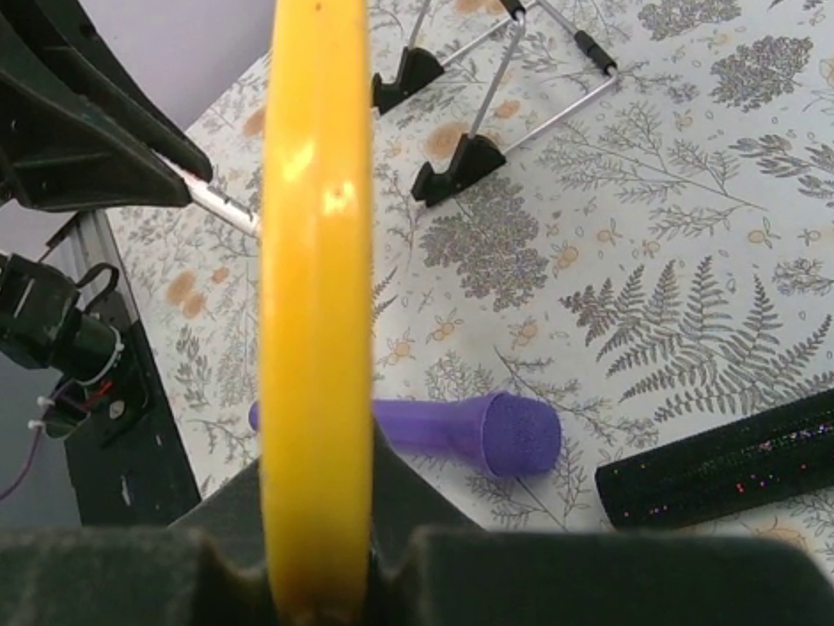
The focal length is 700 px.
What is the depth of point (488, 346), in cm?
46.2
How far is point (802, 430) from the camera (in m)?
0.303
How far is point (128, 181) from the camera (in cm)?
29.5
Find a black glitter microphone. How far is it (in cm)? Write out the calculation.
Position in the image: (824, 440)
Edge pixels: (748, 419), (772, 501)
Apparent size = sqrt((772 - 748)^2 + (501 - 419)^2) = 85 px
Actual size ≈ 3.7 cm
Depth = focal length * actual size / apparent size = 700 * 3.7 / 85 = 30.5 cm
